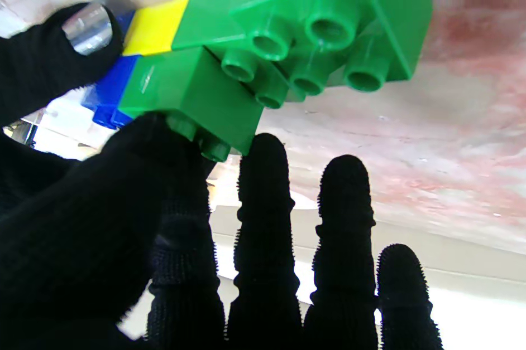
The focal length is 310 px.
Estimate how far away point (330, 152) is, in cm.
20.6
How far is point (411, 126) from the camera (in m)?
0.139
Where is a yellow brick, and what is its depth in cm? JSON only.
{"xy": [155, 20], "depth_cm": 9.6}
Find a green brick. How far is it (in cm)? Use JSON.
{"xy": [180, 85], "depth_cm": 8.4}
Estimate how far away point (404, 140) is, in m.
0.154
